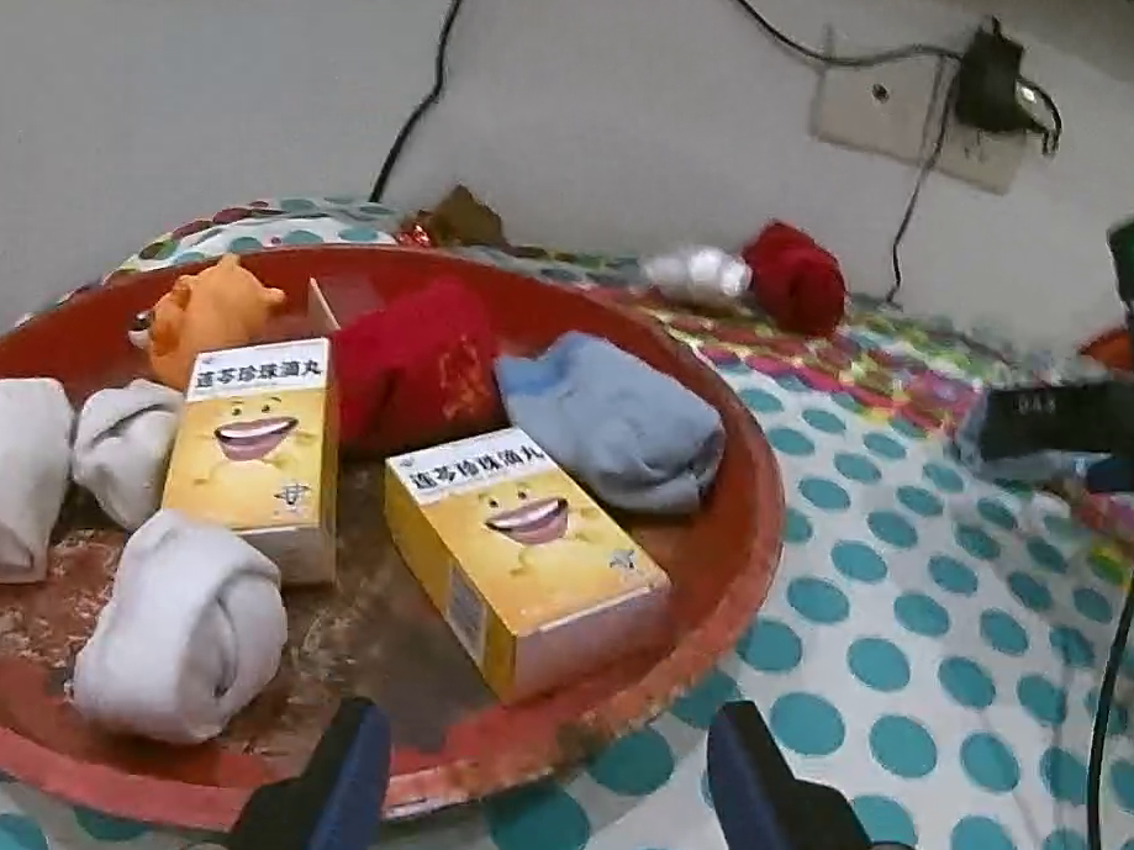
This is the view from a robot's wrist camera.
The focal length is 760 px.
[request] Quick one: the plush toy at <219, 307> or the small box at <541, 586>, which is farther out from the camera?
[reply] plush toy
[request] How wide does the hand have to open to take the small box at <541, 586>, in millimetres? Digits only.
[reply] 58
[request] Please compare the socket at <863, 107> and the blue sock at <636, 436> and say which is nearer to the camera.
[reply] blue sock
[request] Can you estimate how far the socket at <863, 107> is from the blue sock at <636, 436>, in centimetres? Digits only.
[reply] 36.9
